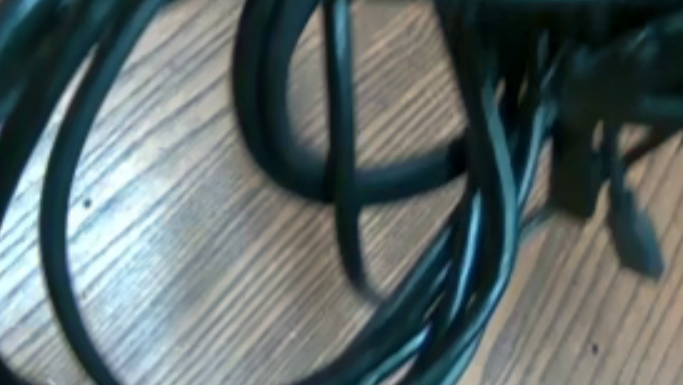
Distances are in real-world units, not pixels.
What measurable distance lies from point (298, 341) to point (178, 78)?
104 mm

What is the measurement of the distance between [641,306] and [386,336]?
0.226 metres

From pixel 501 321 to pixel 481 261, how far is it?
0.569 feet

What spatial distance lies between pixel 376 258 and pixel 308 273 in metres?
0.027

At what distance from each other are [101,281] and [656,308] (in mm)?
221

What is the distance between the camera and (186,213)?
0.952 feet

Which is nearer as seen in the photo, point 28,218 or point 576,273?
point 28,218

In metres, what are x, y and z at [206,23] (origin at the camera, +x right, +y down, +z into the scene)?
(-0.049, -0.062, 0.311)

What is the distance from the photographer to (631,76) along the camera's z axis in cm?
14.1

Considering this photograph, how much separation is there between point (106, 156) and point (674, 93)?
20.0 cm

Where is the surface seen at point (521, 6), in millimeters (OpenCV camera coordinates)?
(29, -29, 129)

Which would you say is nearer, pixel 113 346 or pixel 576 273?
pixel 113 346

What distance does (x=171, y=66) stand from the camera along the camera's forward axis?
303 millimetres

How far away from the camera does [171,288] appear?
28.2cm

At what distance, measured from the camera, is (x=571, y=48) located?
14.3cm

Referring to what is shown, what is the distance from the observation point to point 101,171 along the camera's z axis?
286mm

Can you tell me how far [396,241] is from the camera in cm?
31.0

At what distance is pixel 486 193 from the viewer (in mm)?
147

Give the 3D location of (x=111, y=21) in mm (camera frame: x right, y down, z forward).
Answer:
(-31, -23, 115)

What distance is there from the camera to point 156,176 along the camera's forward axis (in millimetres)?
291
